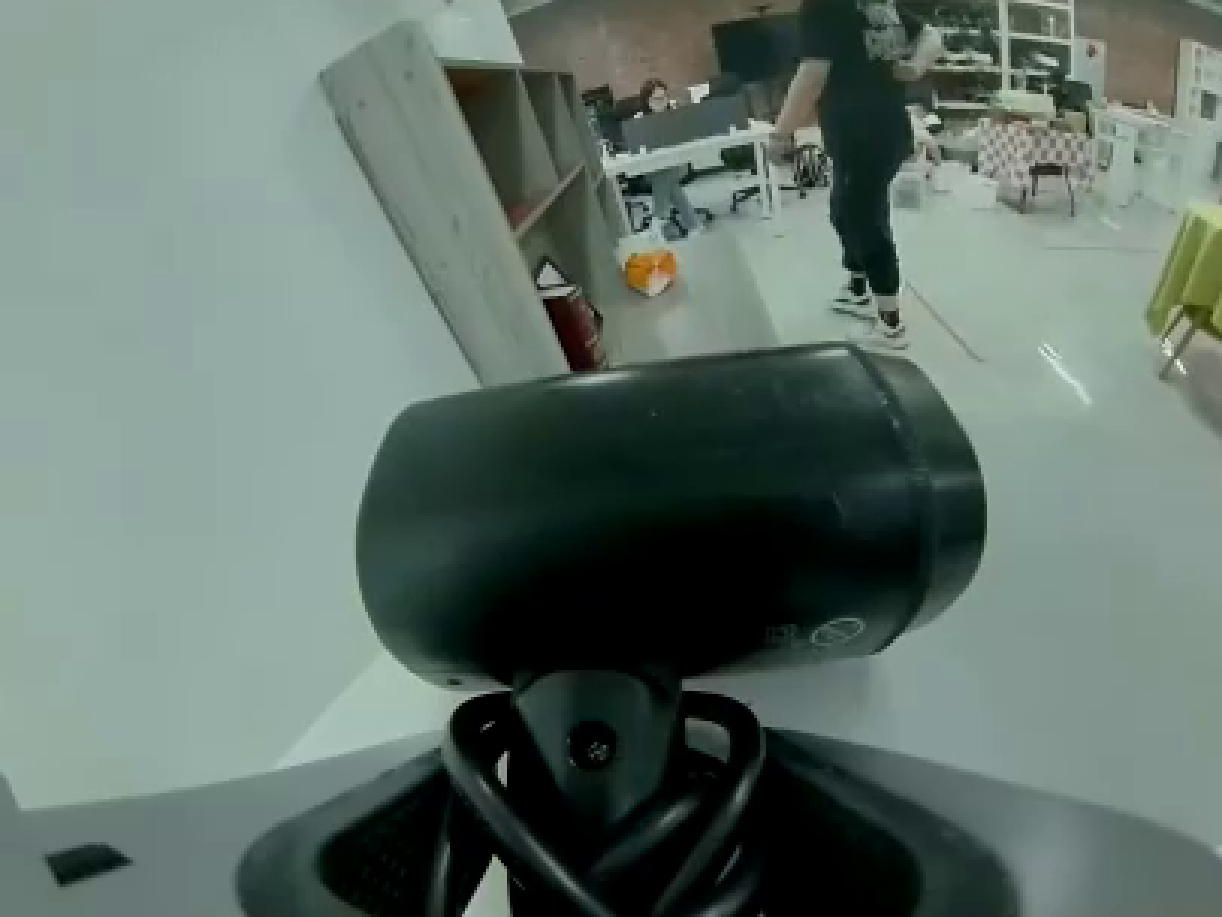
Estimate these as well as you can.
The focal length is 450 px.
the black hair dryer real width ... 2.4 inches
